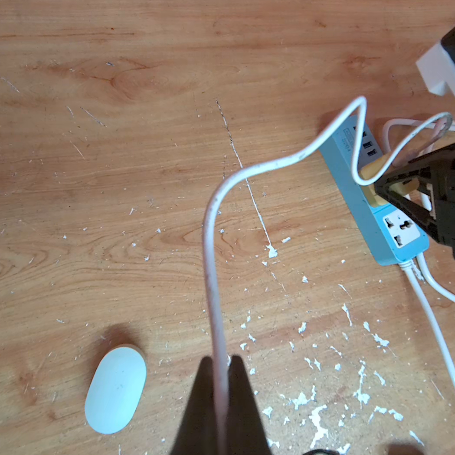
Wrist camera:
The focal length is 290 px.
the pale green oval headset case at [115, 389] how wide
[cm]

4.1

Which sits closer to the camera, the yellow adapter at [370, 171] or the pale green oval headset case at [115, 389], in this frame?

pale green oval headset case

